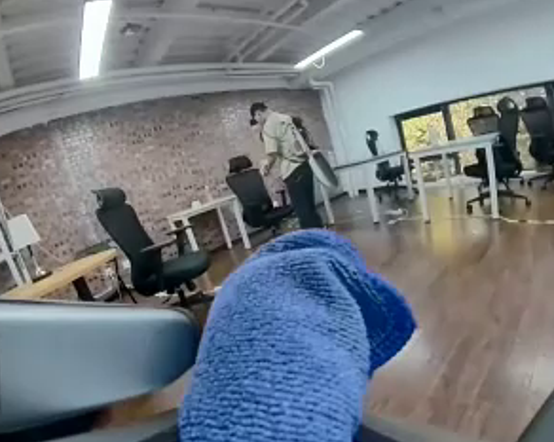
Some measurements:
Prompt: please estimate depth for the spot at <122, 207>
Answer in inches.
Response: The estimated depth of the spot at <122, 207> from the camera is 79.0 inches.

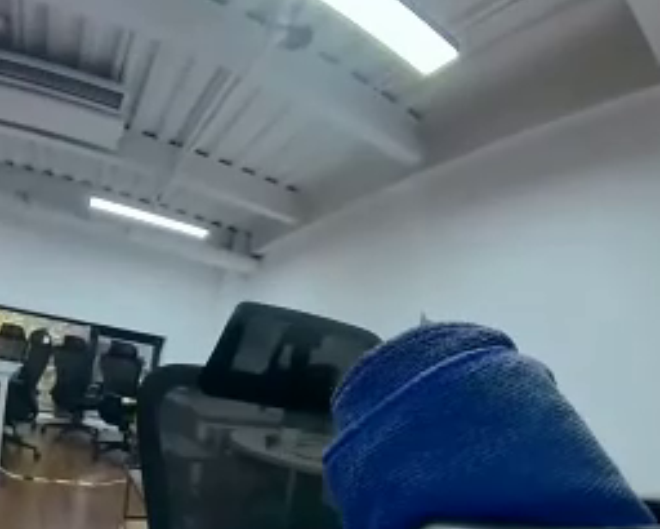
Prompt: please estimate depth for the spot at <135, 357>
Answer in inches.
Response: The estimated depth of the spot at <135, 357> from the camera is 142.8 inches.

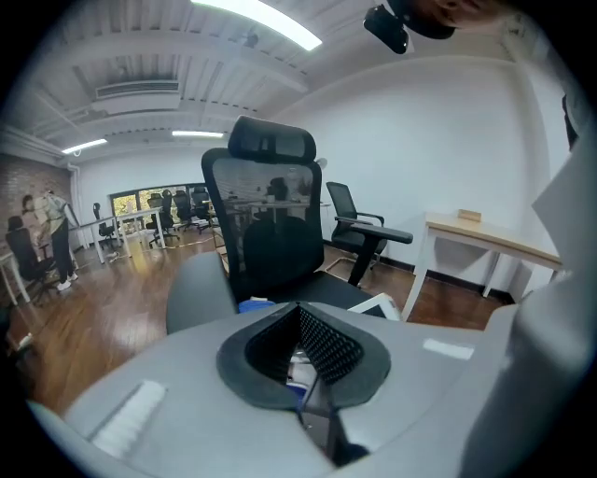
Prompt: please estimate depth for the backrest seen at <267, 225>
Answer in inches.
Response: The estimated depth of the backrest seen at <267, 225> from the camera is 21.4 inches.

